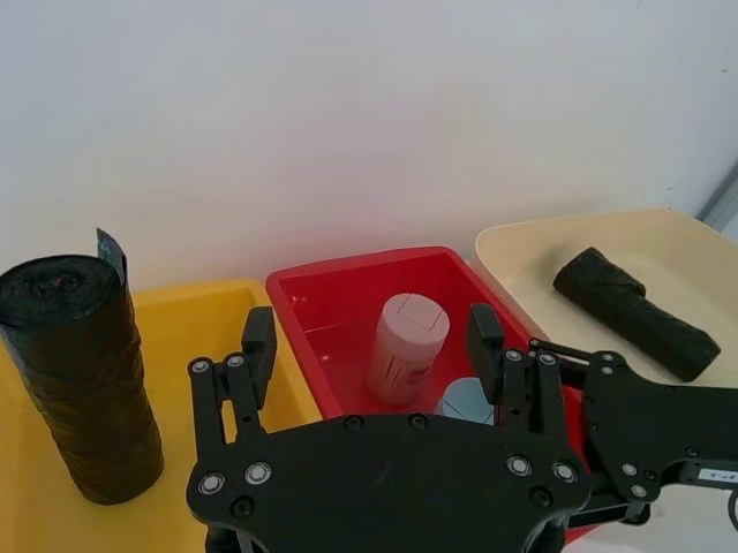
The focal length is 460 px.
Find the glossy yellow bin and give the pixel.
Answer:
(248, 305)

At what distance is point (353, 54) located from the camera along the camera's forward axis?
0.322m

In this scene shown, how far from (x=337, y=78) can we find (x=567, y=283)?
0.330 meters

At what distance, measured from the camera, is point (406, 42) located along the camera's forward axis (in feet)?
1.099

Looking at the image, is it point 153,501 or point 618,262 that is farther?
point 618,262

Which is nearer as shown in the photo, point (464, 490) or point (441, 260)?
point (464, 490)

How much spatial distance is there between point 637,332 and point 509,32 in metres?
0.309

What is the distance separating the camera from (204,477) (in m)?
0.107

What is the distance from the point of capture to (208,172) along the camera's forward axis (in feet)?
1.064

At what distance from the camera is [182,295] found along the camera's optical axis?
0.317 meters

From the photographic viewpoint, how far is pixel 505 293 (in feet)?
1.234

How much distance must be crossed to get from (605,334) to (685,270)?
173 mm

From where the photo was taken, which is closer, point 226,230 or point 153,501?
point 153,501

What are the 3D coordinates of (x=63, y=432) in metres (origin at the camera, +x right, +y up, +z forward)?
(-0.147, -0.078, 0.215)

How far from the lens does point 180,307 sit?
1.044 feet

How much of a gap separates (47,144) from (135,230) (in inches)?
3.08

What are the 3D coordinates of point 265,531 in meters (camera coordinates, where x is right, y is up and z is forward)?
(-0.022, -0.055, 0.095)

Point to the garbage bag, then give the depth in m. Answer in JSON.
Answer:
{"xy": [80, 379], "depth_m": 0.190}

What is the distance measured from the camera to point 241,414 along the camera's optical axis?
142mm
